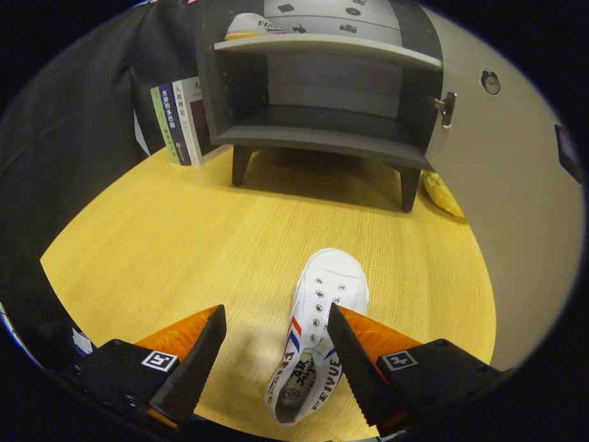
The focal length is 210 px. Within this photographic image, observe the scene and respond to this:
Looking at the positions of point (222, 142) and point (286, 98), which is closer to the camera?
point (222, 142)

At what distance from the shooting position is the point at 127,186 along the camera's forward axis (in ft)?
1.340

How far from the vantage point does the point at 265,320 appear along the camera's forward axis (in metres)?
0.214

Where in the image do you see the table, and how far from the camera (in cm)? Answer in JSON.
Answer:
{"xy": [174, 245], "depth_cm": 28.6}

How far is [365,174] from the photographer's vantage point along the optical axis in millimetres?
432

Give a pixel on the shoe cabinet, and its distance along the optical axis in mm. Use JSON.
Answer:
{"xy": [314, 85], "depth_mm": 419}

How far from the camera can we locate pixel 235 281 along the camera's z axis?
0.820 feet

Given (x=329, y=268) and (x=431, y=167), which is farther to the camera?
(x=431, y=167)

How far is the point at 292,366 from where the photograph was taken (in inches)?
5.34

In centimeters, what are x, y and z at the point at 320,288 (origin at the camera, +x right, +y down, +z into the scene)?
(2.6, 7.4, 19.1)

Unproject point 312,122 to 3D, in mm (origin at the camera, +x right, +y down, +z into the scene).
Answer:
(35, -207, 345)

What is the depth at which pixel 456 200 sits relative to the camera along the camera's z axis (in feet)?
0.606

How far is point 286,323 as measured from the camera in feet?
0.699

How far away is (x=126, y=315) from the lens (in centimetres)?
19.3

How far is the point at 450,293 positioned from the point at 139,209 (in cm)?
58.6

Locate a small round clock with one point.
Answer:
(490,82)

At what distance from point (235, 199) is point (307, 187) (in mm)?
136

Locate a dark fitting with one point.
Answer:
(568, 153)

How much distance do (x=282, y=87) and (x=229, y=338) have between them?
1.961 ft

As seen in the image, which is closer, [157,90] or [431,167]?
[431,167]

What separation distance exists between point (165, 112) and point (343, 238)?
1.561 feet
